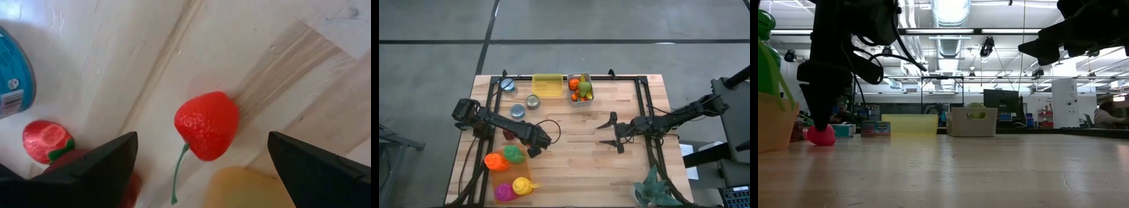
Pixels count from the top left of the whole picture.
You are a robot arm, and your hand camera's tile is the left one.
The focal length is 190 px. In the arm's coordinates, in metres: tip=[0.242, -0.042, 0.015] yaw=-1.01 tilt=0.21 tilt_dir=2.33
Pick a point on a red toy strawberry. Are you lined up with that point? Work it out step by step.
Red toy strawberry: at (207, 124)
Where the gripper would land: (204, 138)
Error right in the picture ≈ 0.001 m
Error up in the picture ≈ 0.009 m
Picture right, in the arm's axes = (cos(yaw), sin(yaw)) = (cos(-1.01), sin(-1.01)) = (0.532, -0.847)
Picture up, in the arm's axes = (-sin(yaw), cos(yaw)) = (0.847, 0.532)
Move = error right × picture right + error up × picture up = 0.001 × (0.532, -0.847) + 0.009 × (0.847, 0.532) = (0.008, 0.004) m
Target = tip + move = (0.242, -0.042) + (0.008, 0.004) = (0.250, -0.038) m
Length of the move = √(0.008² + 0.004²) = 0.009 m
Lined up (within 0.02 m)? 0.009 < 0.02, so yes
